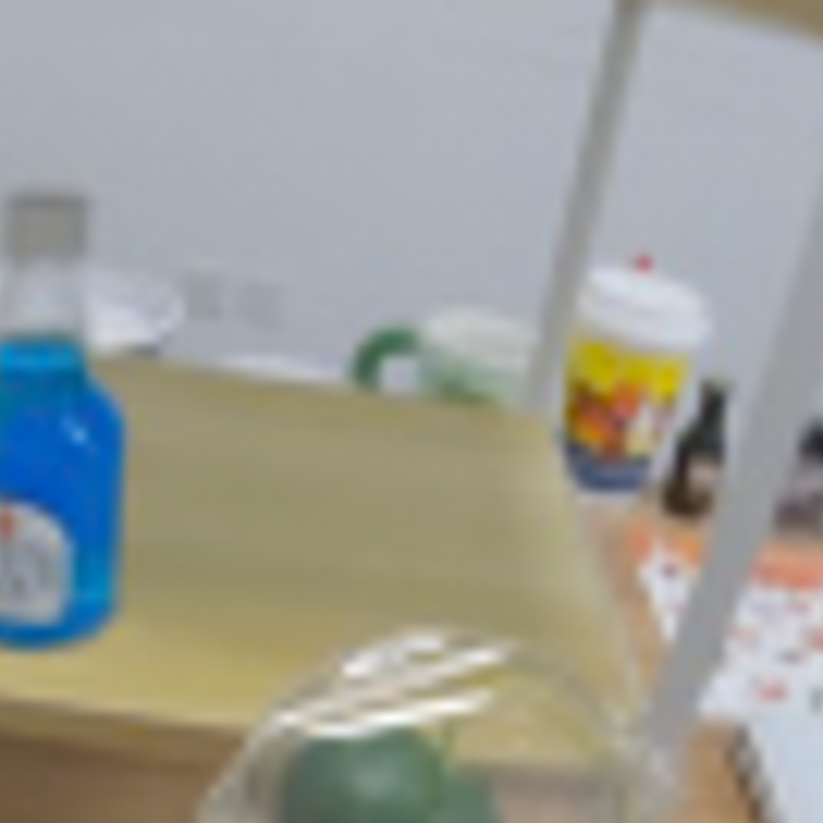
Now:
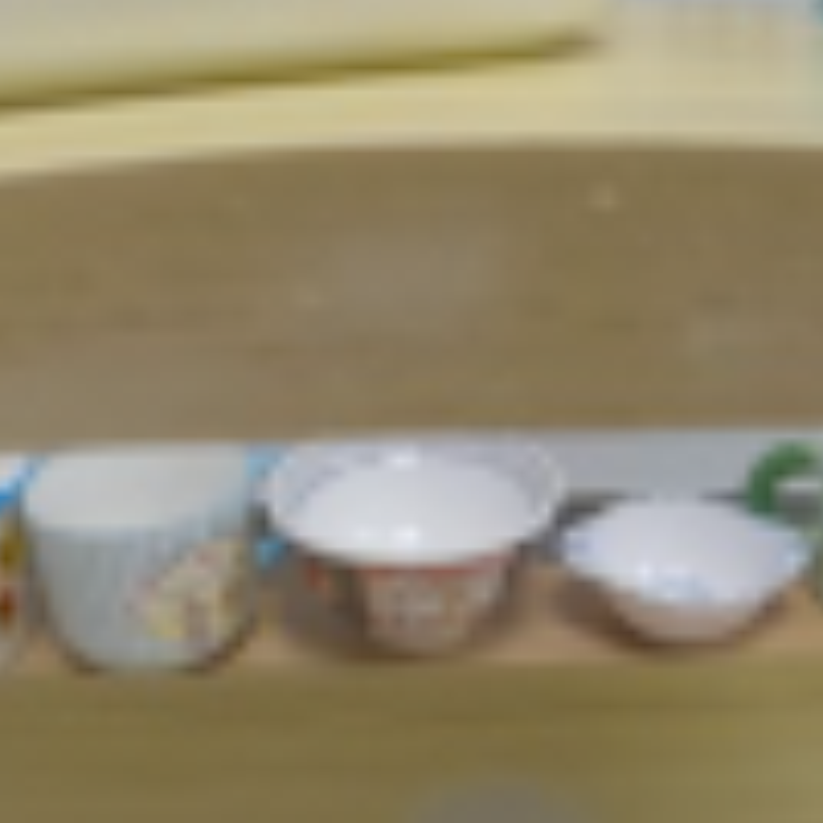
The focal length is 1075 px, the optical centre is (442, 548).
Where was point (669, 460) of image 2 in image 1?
hidden
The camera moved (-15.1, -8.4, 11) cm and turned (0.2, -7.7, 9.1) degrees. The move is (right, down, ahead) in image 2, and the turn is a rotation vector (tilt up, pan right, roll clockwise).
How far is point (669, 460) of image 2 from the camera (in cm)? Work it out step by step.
In image 1: hidden, so can't triangulate
Depth by eye: about 139.9 cm
